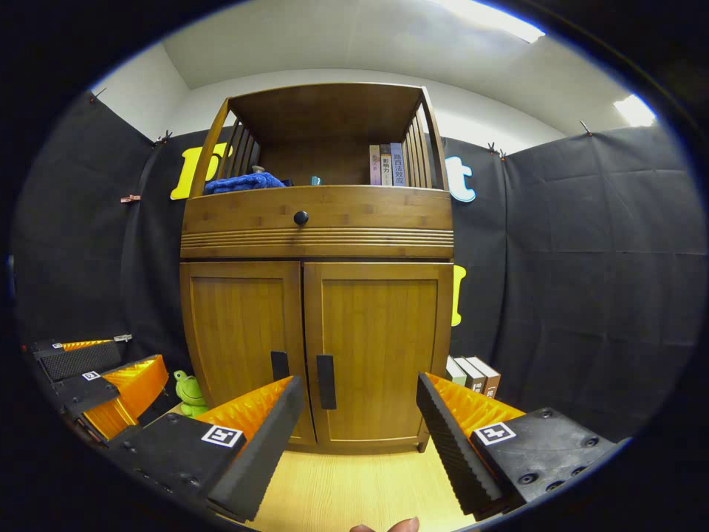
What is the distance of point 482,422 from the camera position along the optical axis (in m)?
0.069

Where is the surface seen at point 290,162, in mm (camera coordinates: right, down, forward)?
(-235, -433, 770)

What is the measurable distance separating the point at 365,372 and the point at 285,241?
30.8 centimetres

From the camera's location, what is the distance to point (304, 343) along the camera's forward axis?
39.9cm

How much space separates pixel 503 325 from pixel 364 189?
1.117 meters

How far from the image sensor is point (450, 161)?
40.64 inches

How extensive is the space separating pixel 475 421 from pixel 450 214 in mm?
411

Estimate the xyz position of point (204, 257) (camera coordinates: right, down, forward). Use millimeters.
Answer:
(-299, -21, 403)

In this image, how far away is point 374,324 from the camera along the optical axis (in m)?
0.398

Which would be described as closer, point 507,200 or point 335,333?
point 335,333

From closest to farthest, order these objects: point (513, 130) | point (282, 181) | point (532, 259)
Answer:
point (282, 181), point (532, 259), point (513, 130)

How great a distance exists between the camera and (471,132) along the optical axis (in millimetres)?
1105

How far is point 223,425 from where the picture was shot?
0.070m

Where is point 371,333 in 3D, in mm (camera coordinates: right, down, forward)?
(29, 135, 398)

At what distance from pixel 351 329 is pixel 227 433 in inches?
13.51

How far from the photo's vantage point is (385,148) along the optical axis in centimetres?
65.1

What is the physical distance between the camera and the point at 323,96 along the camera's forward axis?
51.2cm

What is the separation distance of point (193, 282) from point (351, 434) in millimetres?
498

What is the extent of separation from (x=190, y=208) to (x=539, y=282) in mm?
1319

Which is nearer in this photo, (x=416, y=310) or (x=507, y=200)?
(x=416, y=310)

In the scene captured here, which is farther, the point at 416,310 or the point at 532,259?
the point at 532,259

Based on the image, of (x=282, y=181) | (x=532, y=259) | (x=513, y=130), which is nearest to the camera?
(x=282, y=181)

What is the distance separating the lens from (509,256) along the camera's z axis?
41.60 inches
